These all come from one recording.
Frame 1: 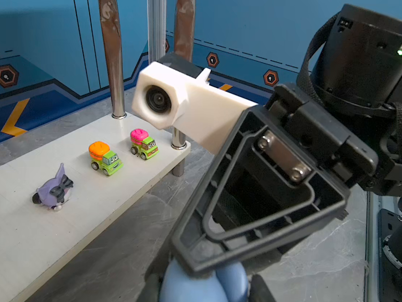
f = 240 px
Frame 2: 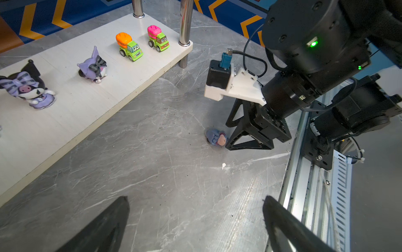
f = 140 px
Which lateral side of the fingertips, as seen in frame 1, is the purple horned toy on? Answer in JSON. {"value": "left"}
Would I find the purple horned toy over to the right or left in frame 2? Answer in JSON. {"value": "left"}
